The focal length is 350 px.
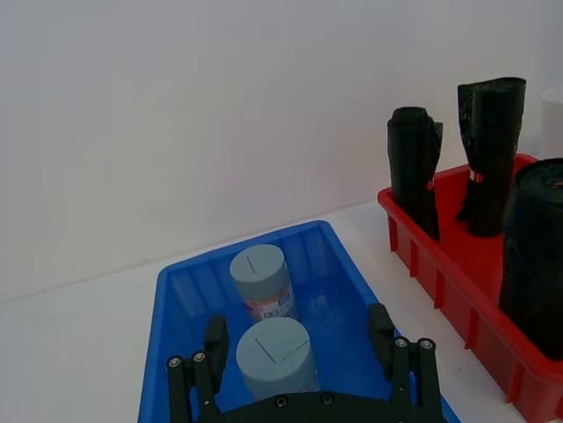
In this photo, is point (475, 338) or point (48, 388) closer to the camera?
point (475, 338)

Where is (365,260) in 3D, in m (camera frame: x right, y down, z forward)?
(0.096, 0.062, 0.403)

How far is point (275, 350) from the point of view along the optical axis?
218mm

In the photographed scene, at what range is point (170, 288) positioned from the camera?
325 mm

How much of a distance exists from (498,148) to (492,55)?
183 millimetres

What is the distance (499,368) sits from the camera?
24.7cm

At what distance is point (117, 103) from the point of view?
0.377 meters

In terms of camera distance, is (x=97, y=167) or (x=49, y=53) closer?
(x=49, y=53)

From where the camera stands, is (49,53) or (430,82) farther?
(430,82)

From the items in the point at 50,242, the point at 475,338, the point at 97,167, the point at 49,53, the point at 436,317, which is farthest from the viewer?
the point at 50,242

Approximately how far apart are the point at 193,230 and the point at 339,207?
0.673ft

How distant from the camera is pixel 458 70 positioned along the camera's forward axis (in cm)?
44.0

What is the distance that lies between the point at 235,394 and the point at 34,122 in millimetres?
345

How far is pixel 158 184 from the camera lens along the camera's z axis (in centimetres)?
42.9

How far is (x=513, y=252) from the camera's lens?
20.1cm

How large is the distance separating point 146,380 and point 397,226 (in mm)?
282

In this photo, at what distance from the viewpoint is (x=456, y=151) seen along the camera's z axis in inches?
19.54

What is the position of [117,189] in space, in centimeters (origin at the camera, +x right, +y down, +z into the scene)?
(-20.2, -2.1, 42.0)

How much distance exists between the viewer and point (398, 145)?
12.69 inches

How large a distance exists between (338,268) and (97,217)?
1.006 ft

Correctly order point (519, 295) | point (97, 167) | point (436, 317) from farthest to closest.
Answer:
point (97, 167)
point (436, 317)
point (519, 295)

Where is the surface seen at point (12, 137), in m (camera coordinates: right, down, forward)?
(-0.292, -0.075, 0.370)

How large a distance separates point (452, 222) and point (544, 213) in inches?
9.95
